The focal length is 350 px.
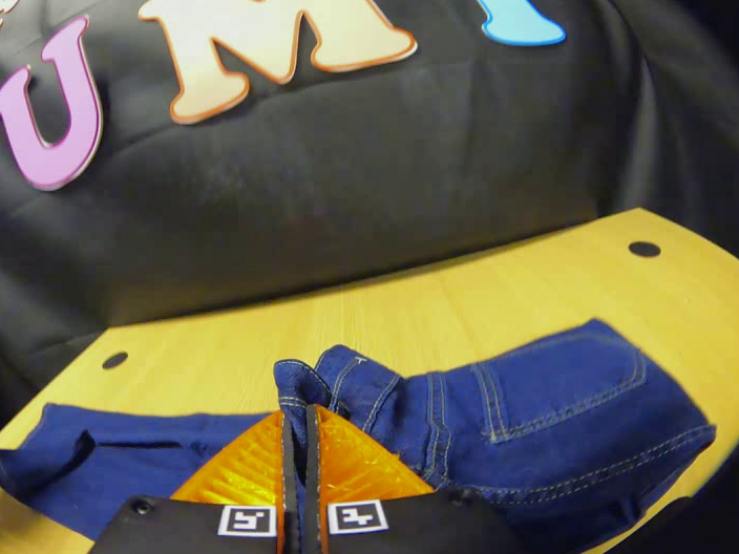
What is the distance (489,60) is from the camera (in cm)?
46.7

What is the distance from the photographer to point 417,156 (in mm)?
560

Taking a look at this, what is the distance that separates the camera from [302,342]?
0.586 meters

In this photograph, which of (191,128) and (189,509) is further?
(191,128)

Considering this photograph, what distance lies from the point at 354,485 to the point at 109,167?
675 mm

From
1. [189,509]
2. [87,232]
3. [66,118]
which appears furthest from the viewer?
[87,232]

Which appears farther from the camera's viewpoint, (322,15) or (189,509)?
(322,15)

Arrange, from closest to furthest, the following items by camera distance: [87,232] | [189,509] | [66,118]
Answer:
[189,509], [66,118], [87,232]

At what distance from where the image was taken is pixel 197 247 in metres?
0.598

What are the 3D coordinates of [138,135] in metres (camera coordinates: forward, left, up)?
(0.443, 0.403, 0.293)

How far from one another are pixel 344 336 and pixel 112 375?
1.716 feet

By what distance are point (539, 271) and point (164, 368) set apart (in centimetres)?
79.3

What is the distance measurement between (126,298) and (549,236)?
1016 mm

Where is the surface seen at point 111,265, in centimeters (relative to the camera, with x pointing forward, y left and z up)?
(56.1, 54.7, 2.3)

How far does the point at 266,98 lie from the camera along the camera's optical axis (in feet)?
1.468

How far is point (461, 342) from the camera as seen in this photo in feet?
1.689

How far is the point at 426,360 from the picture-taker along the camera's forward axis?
49.5 cm

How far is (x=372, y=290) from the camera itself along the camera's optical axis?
694 mm

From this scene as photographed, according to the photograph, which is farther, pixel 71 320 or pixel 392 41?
pixel 71 320

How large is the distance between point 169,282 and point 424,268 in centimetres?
56.8

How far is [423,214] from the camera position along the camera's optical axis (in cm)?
64.0

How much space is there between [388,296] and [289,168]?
335mm

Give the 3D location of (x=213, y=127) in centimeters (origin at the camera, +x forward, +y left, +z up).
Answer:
(46.1, 24.8, 28.6)
